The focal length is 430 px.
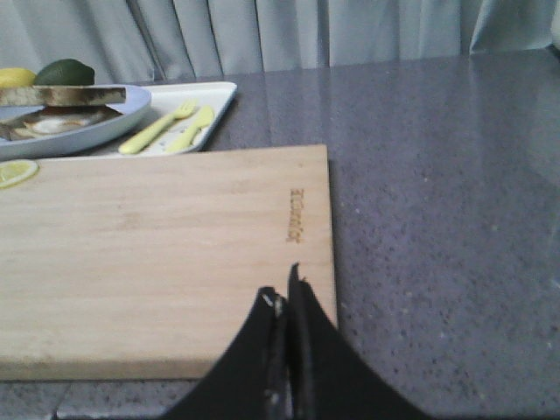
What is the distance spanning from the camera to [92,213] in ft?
1.058

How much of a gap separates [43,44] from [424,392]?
802mm

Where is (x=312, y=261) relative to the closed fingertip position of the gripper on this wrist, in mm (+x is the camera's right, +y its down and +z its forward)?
(17, 3, 131)

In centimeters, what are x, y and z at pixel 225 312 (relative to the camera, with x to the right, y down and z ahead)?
(-2.6, 5.7, 21.9)

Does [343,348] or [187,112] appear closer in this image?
[343,348]

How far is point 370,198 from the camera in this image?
1.101 feet

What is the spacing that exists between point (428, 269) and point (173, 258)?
0.503ft

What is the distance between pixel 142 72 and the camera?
2.481 feet

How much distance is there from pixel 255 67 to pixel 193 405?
0.717 m

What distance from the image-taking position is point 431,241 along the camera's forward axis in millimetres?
281

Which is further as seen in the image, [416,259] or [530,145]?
[530,145]

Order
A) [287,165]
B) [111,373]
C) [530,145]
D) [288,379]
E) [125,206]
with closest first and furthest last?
[288,379]
[111,373]
[125,206]
[287,165]
[530,145]

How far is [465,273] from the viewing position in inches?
9.92

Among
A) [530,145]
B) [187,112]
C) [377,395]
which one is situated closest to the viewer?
[377,395]

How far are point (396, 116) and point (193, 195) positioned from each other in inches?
10.53

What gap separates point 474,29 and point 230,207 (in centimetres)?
59.0

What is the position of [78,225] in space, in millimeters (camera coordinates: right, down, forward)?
(-142, 18, 309)

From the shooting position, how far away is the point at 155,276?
0.820 feet

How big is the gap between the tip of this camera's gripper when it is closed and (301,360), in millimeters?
38

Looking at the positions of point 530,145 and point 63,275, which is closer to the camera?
point 63,275

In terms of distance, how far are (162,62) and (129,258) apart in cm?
55.9

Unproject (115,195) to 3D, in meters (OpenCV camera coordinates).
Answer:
(-0.129, -0.003, 0.345)

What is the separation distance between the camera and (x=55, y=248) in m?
0.287

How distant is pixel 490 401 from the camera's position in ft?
0.600

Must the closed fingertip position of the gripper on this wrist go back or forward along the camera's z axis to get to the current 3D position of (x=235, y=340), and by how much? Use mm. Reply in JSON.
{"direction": "back", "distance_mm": 31}

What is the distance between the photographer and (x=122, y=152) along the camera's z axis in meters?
0.448

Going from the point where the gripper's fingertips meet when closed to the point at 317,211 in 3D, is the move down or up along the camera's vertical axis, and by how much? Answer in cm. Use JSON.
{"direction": "up", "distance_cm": 2.4}
